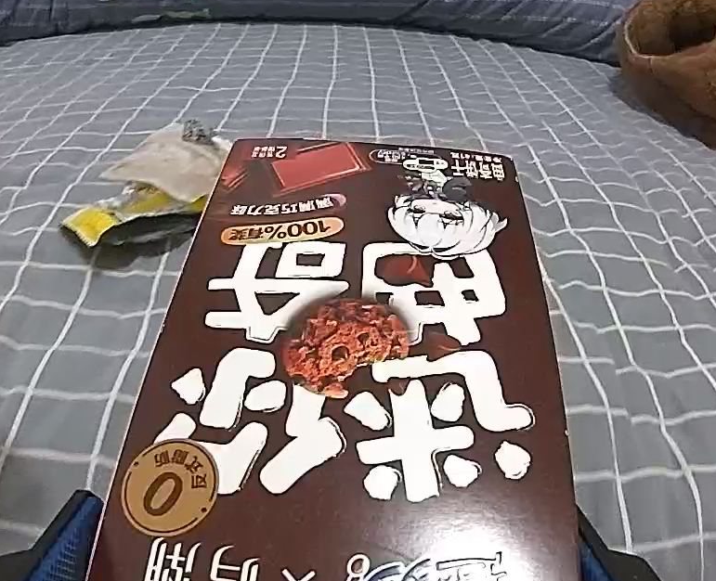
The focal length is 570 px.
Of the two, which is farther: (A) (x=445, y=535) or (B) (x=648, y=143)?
(B) (x=648, y=143)

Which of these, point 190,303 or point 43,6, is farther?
point 43,6

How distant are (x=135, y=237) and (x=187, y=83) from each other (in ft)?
1.259

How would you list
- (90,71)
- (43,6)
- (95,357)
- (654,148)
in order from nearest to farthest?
(95,357)
(654,148)
(90,71)
(43,6)

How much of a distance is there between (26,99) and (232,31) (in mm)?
383

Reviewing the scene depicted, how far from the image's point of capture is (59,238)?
35.9 cm

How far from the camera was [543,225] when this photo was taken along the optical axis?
0.419 meters

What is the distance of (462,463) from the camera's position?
0.332 feet

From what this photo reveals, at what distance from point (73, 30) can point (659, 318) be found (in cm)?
104.6

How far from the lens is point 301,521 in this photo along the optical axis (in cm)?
9.4

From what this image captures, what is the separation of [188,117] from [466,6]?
581 mm

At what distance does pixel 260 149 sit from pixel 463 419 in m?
0.111

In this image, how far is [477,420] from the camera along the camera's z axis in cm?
10.7

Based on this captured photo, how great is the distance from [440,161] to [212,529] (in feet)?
0.405

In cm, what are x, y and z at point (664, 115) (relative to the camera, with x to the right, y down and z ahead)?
(43.4, -25.6, 70.4)

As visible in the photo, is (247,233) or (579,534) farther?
(247,233)

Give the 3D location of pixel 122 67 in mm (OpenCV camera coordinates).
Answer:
(-327, -325, 723)

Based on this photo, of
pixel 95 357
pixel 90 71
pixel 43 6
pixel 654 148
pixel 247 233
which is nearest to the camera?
pixel 247 233

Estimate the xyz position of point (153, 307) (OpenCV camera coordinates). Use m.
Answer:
(-0.119, 0.009, 0.319)

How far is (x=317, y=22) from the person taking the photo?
3.053ft

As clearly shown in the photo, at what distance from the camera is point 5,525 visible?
20.2 cm

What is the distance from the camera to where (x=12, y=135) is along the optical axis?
0.518m

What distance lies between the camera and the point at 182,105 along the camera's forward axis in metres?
0.587
